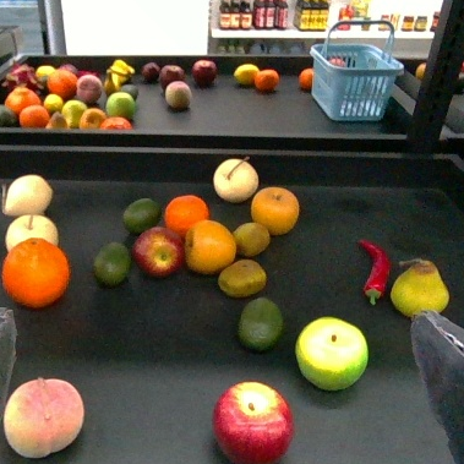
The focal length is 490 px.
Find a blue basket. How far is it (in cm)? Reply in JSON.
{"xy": [350, 89], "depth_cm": 133.7}
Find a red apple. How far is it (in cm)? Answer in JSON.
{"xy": [252, 415], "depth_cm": 48.9}
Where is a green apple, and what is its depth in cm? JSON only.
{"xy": [332, 348], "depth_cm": 57.5}
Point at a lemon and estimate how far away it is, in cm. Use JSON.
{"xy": [245, 72], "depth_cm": 165.8}
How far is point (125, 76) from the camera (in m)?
1.656
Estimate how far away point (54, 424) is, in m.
0.495
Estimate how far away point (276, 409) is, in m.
0.494
